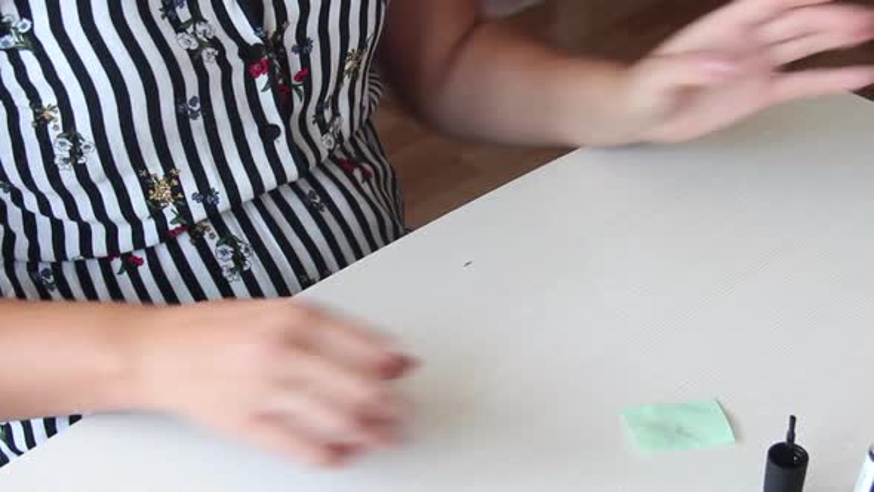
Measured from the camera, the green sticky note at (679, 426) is 0.96 meters away.
